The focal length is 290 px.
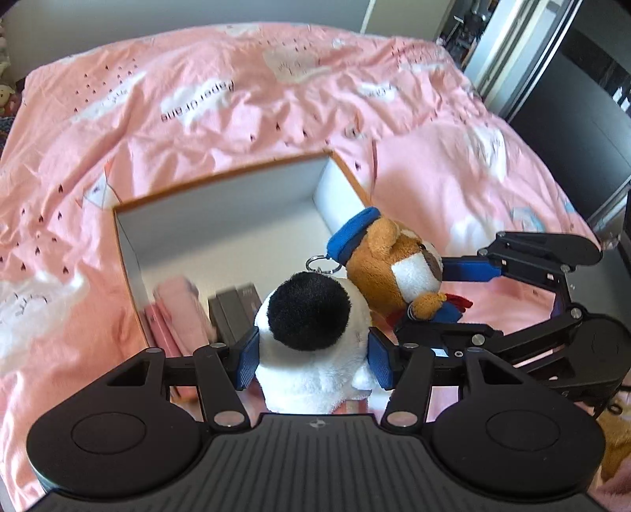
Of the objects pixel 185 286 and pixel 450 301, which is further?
pixel 185 286

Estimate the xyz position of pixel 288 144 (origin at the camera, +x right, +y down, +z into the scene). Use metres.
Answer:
(-0.052, -0.220, 0.512)

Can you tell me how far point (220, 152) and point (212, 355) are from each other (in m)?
0.43

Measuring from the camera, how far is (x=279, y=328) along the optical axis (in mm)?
133

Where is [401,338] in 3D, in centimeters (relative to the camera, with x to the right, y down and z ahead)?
(4.5, 4.0, 14.9)

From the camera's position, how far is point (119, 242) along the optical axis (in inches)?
9.51

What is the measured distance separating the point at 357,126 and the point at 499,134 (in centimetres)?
41.7

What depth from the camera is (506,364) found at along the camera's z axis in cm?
7.8

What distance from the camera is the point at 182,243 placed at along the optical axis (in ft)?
1.20

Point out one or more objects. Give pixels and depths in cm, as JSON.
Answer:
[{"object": "pink quilt", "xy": [236, 98], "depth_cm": 51.4}]

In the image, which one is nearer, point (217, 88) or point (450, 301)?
point (450, 301)

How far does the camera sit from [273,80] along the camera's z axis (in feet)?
2.08

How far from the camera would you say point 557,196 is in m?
0.58

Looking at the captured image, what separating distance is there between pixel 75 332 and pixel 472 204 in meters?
0.59

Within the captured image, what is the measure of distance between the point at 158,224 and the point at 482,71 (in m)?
3.53

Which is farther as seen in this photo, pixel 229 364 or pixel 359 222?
pixel 359 222

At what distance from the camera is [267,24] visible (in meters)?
0.80

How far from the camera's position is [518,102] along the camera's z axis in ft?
4.79
